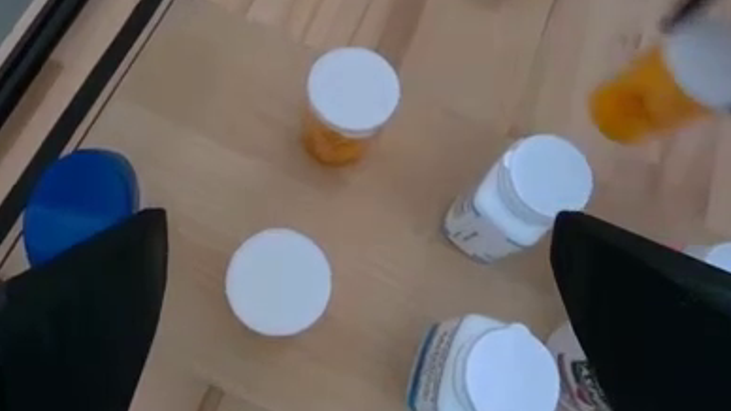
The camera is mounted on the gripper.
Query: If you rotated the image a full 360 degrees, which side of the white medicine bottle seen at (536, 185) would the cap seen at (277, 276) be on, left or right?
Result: left
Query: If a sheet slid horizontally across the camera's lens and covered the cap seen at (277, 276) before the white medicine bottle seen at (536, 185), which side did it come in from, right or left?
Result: left
